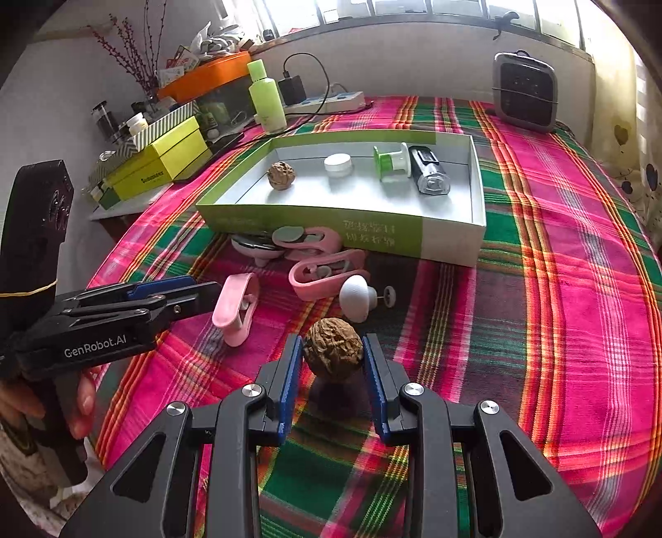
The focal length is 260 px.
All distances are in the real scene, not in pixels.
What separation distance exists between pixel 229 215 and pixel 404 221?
146mm

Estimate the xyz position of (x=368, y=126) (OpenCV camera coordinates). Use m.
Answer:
(0.058, -0.223, 0.325)

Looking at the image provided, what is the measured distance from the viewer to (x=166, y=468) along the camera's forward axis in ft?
0.133

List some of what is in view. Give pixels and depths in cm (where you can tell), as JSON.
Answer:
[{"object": "green-and-white spool", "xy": [391, 161], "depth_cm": 20.9}, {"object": "walnut", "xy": [333, 349], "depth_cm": 10.7}, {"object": "plaid tablecloth", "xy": [558, 331]}, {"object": "clear cap", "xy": [428, 171]}, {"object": "white dish", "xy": [258, 248], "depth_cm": 16.5}, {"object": "power strip", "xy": [331, 101], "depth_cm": 41.5}]

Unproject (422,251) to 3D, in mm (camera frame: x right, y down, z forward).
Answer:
(60, -17, 154)

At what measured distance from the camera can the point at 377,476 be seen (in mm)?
89

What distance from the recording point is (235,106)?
55.5cm

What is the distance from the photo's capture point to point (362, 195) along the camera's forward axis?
0.217 m

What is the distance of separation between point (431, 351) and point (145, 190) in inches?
25.09

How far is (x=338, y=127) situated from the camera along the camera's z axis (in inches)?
13.84

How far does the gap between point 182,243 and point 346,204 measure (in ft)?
0.606

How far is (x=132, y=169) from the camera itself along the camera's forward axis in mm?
406

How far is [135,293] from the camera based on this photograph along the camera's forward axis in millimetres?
150

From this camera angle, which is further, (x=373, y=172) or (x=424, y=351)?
(x=373, y=172)

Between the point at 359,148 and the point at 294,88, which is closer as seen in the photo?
the point at 359,148

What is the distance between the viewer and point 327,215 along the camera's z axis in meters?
0.161

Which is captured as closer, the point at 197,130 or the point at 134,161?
the point at 134,161

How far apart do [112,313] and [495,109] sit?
0.538 metres
